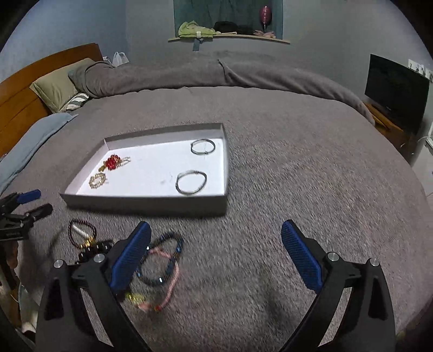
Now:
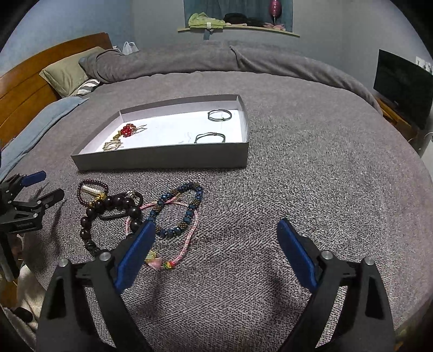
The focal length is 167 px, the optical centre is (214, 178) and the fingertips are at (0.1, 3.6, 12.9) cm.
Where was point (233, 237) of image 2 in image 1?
[211, 287]
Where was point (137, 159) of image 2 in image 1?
[120, 206]
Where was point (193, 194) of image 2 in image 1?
[175, 245]
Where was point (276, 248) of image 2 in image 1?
[251, 295]
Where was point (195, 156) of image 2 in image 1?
[175, 205]
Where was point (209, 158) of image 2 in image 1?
[189, 207]
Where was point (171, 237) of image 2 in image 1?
[156, 286]
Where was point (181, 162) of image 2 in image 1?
[162, 209]
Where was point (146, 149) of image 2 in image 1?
[128, 198]
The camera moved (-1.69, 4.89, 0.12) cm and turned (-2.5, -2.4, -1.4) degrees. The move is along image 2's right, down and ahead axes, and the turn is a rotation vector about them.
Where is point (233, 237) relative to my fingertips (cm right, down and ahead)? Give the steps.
In image 1: (211, 287)
Lens distortion: too large to triangulate
Estimated depth ~ 14.5 cm
Right of the camera ~ 1.8 cm
Down from the camera ~ 5.5 cm
From the fingertips = (right, down, depth) - fingertips = (1.8, 5.5, 14.5) - (0.1, 3.6, 12.9) = (1.7, 1.9, 1.6) cm
Between the fingers? no
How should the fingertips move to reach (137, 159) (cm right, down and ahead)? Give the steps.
In image 1: (120, 206)
Lens distortion: too large to triangulate
Estimated depth ~ 20.1 cm
Right of the camera ~ -10.1 cm
Down from the camera ~ -2.4 cm
From the fingertips = (right, down, depth) - fingertips = (-10.1, -2.4, 20.1) - (0.1, 3.6, 12.9) = (-10.2, -6.0, 7.2) cm
Between the fingers? no
